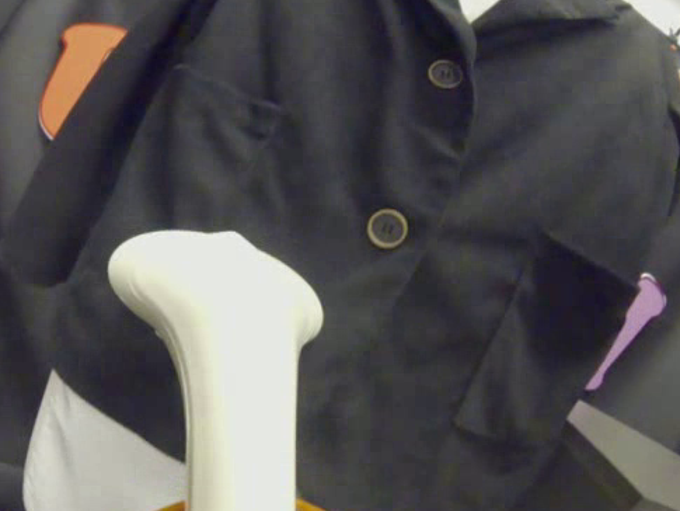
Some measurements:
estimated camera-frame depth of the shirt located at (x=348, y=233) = 27.4 centimeters
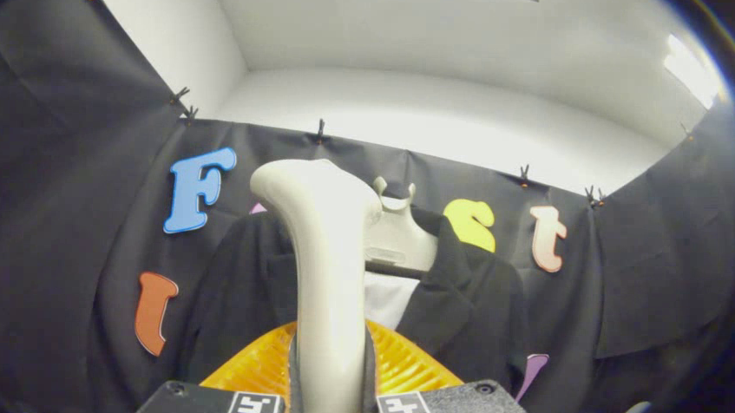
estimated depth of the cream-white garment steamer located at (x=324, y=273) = 11.3 centimeters
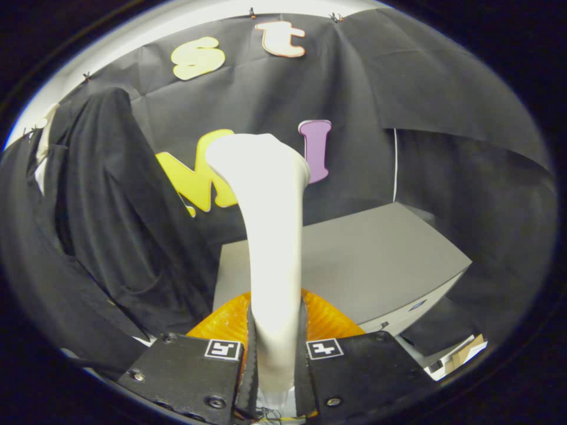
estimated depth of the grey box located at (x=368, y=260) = 35.2 centimeters
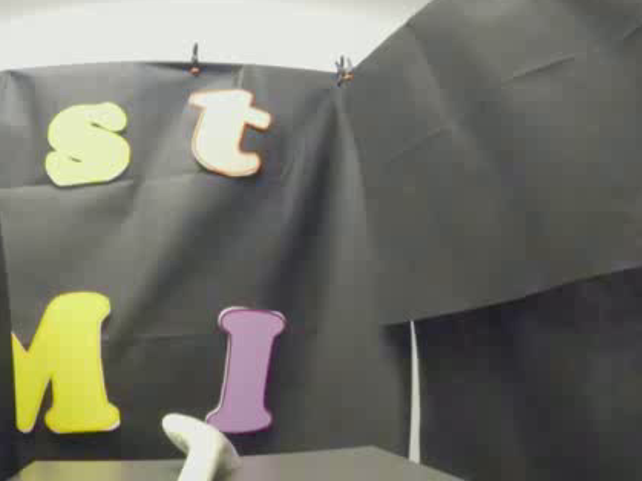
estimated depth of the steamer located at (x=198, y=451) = 48.3 centimeters
